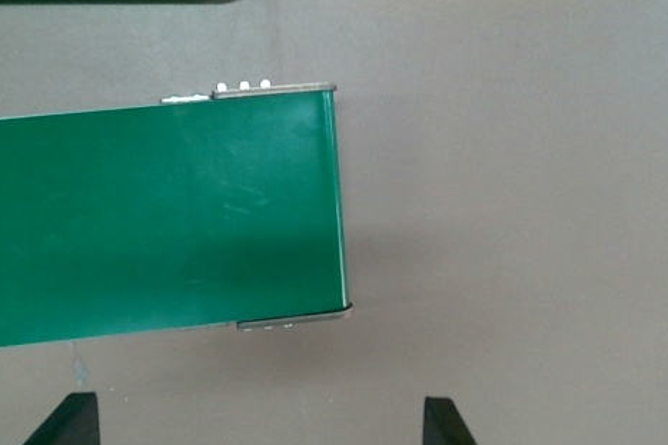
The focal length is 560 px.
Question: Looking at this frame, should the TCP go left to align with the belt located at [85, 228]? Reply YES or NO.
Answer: YES

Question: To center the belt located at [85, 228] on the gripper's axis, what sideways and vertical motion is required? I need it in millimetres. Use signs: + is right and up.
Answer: (-128, 25)

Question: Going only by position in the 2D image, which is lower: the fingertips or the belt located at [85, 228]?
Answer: the fingertips

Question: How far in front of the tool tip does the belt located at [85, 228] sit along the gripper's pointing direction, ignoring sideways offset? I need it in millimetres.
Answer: 200

